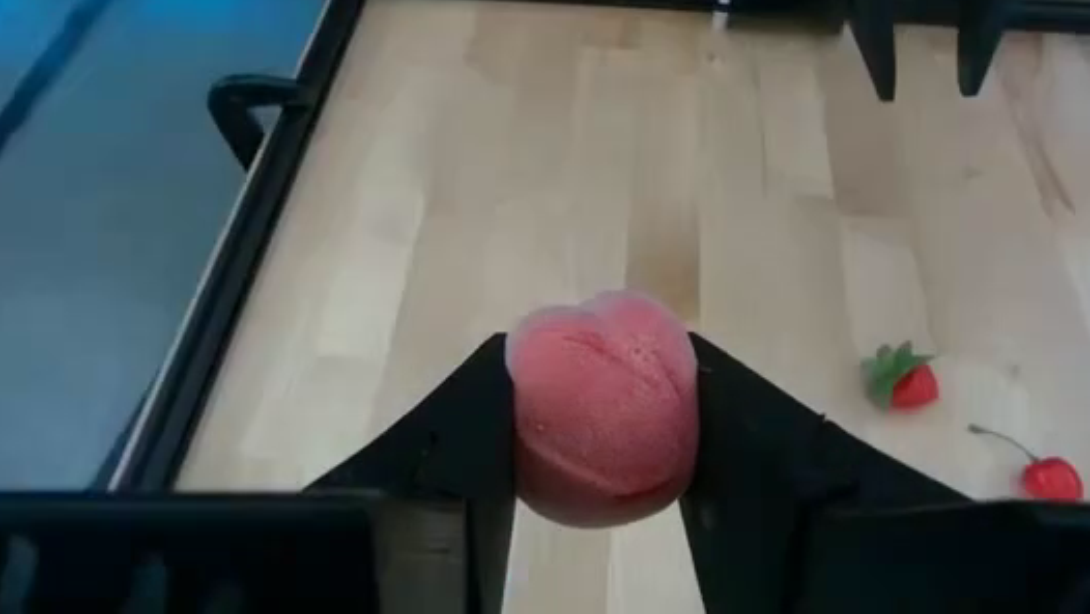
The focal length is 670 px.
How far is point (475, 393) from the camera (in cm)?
8.0
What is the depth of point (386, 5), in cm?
59.7
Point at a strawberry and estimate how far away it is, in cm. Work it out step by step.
Location: (898, 374)
Opposite edges: (898, 348), (904, 410)
Apparent span = √((904 − 898)² + (410 − 348)²) = 62 px
Physical span ≈ 3.4 cm
Depth = focal length × physical span ÷ apparent span = 670 × 3.4 ÷ 62 = 36.7 cm
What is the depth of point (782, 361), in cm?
40.2
